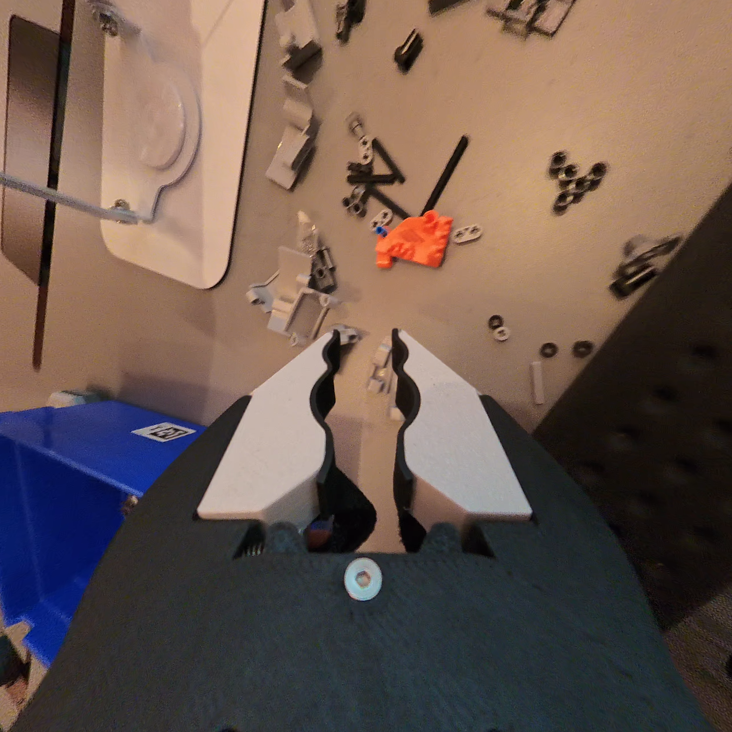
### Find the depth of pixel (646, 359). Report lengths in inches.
I'd say 5.3 in.

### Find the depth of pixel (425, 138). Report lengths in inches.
I'd say 6.9 in.

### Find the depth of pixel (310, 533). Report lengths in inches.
I'd say 5.6 in.

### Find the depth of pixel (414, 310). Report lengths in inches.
I'd say 7.6 in.

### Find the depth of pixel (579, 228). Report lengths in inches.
I'd say 6.0 in.

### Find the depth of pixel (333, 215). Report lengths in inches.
I'd say 8.1 in.

